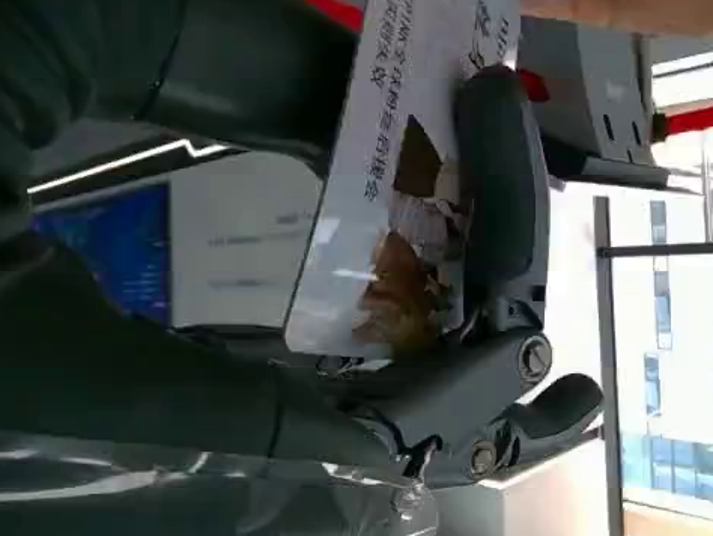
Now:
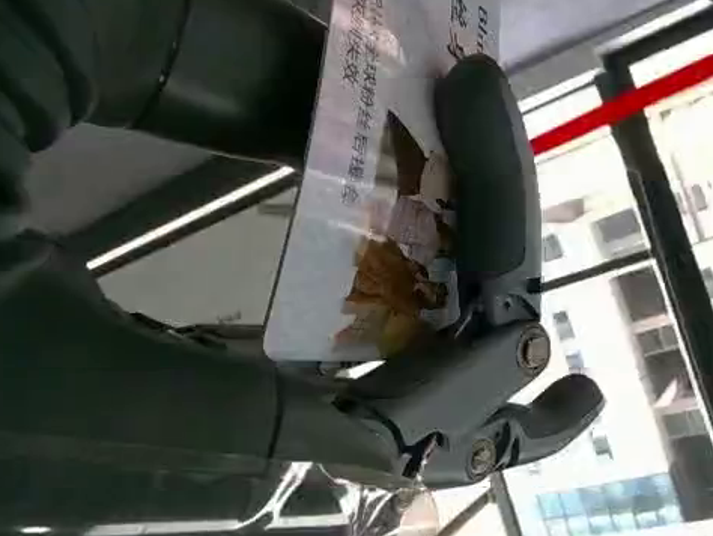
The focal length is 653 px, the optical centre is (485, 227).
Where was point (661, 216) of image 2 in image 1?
out of view
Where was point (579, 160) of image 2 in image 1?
out of view
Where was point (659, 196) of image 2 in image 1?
out of view
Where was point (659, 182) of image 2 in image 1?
out of view
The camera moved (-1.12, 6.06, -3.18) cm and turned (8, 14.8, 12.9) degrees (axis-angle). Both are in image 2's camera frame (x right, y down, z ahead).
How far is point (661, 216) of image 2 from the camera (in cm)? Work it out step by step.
Match in image 1: out of view, so can't triangulate
Depth ~ 354.4 cm
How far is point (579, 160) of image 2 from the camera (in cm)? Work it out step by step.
Match in image 1: out of view, so can't triangulate
Depth ~ 388.3 cm
